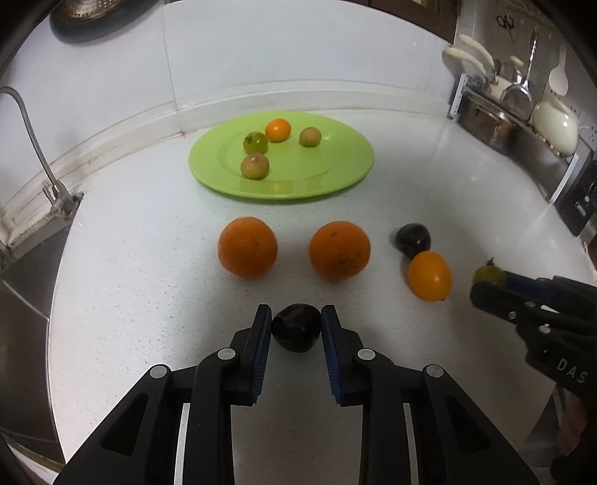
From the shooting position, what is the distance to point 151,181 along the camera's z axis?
0.228 metres

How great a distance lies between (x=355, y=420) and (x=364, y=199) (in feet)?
0.609

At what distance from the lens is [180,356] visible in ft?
0.393

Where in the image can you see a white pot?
(552,124)

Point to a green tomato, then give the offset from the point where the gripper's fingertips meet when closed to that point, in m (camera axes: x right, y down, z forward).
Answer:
(488,275), offset (0.129, -0.020, -0.018)

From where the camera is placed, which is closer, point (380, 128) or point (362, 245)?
point (362, 245)

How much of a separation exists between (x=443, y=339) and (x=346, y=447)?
0.318 ft

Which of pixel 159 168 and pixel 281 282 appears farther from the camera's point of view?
pixel 159 168

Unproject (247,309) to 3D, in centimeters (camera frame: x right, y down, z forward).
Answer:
(-3.1, 3.6, 14.2)

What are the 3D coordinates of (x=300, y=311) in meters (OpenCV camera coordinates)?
(0.002, 0.030, 0.115)

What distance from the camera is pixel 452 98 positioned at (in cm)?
44.5

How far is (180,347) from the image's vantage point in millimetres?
123

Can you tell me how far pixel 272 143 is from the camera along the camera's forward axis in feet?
0.870

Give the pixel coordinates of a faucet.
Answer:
(58, 196)

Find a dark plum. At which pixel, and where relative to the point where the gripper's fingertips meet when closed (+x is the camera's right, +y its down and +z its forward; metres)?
[413,240], offset (0.088, -0.044, 0.024)

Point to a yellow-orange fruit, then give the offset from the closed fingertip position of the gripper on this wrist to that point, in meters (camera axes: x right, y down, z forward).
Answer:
(428,275), offset (0.088, -0.020, 0.001)

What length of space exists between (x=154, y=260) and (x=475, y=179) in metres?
0.434

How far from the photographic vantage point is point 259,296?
14.8 cm

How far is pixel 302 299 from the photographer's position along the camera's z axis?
14.8 centimetres

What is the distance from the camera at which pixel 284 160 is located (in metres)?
0.240

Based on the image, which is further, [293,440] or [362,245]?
[362,245]

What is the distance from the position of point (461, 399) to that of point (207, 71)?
1.423 feet

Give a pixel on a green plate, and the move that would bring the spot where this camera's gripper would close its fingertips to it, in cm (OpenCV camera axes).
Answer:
(335,175), offset (3.9, -11.0, 8.0)
